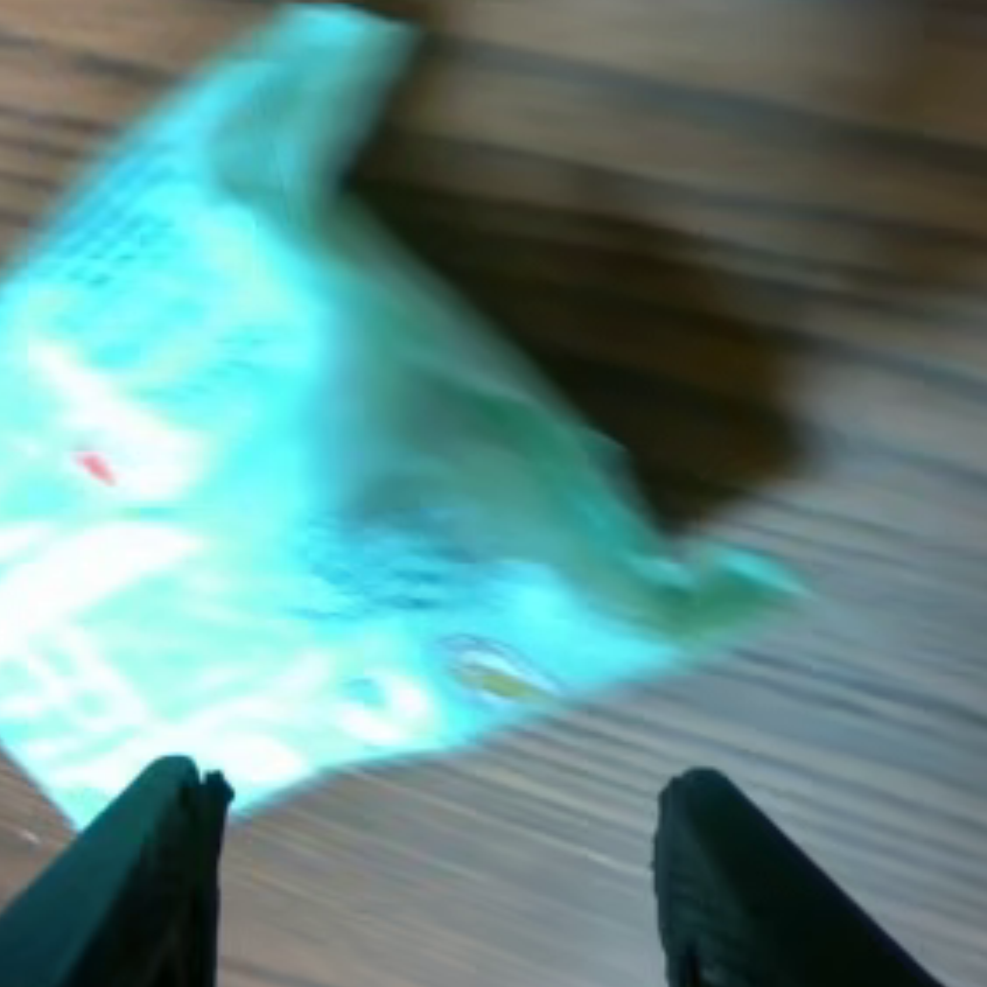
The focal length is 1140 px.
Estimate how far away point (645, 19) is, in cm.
10.3
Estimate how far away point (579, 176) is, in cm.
11.2
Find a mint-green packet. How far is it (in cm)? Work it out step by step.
Position in the image: (232, 516)
Edge pixels: (56, 213), (424, 750)
Apparent size = √((424 - 56)² + (750 - 213)²) = 651 px
Actual size ≈ 6.8 cm
Depth = focal length × actual size / apparent size = 1140 × 6.8 / 651 = 11.9 cm
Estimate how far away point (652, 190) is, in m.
0.110
